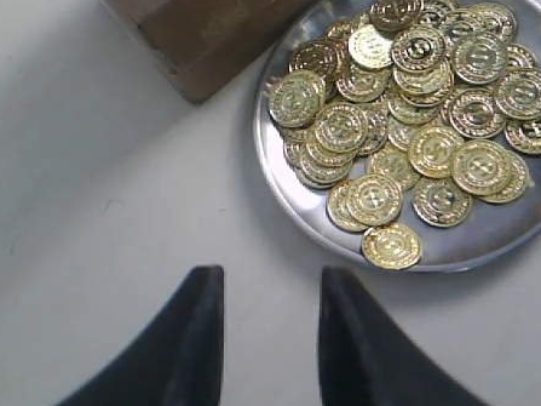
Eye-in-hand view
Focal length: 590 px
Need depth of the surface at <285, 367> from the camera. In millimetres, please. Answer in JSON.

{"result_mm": 354}

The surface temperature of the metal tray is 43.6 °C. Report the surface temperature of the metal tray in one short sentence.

The metal tray's surface temperature is 43.6 °C.

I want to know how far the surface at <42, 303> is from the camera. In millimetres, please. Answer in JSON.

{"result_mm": 398}

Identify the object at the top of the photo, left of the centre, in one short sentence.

It is a brown, box-like object, only partly in view.

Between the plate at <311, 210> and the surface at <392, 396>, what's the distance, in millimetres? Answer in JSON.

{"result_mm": 291}

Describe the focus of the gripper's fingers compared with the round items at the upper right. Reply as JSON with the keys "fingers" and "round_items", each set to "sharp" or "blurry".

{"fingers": "blurry", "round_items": "sharp"}

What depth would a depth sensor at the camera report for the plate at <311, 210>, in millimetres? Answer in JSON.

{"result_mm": 366}

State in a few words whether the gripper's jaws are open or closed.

Open

